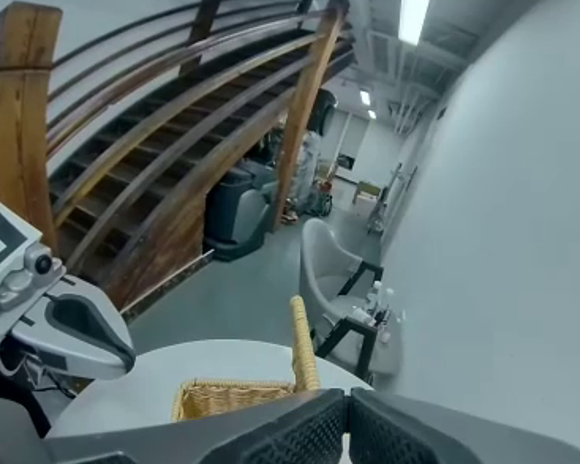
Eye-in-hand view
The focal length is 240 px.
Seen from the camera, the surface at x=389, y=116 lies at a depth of 381.2 centimetres.
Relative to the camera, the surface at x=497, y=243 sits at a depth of 51.4 centimetres.
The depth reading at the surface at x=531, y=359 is 24.4 centimetres.
